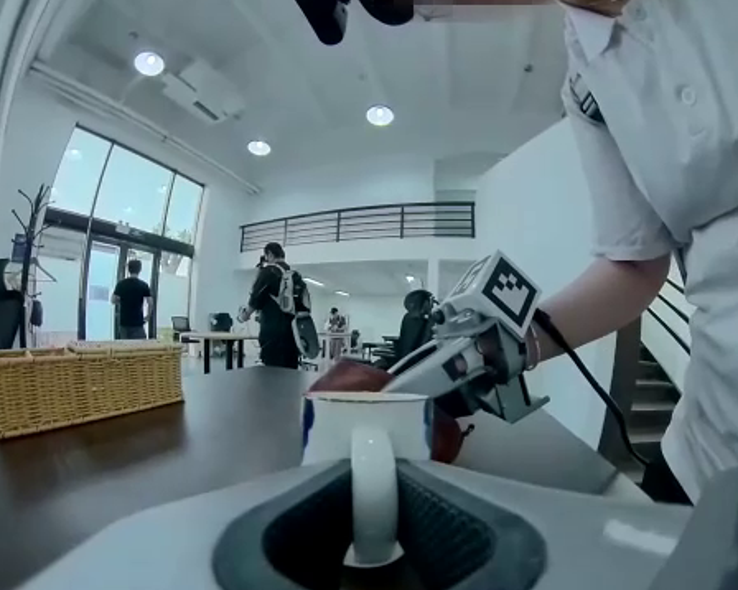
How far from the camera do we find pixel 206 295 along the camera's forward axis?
199.02 inches

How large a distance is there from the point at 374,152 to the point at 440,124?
1.612 meters

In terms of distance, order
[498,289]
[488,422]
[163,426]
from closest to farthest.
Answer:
[498,289], [163,426], [488,422]

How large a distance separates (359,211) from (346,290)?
5.803 feet

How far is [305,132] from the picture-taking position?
493.4 centimetres

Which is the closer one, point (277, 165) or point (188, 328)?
point (188, 328)

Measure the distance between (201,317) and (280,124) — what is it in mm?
4464

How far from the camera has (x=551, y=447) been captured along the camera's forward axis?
22.9 cm

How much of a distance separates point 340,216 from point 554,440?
5.554m

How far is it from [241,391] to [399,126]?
19.370 feet

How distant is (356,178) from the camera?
217.00 inches

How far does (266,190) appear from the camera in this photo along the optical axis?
236.12 inches

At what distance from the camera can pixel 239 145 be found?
16.249ft

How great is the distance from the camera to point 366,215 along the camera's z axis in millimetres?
5314

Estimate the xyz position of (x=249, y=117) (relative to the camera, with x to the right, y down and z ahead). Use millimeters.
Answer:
(-2361, -3657, 4313)

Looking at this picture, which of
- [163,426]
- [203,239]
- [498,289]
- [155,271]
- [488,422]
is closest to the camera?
[498,289]

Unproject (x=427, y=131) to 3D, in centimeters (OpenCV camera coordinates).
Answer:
(123.8, -358.4, 493.7)

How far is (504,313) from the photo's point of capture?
0.639 feet

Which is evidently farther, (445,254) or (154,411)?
(445,254)

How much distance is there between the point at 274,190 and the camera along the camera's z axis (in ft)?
19.482

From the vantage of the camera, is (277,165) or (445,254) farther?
(277,165)

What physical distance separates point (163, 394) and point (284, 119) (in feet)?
19.132

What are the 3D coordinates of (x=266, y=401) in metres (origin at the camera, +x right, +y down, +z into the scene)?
(-0.191, 0.191, 0.406)
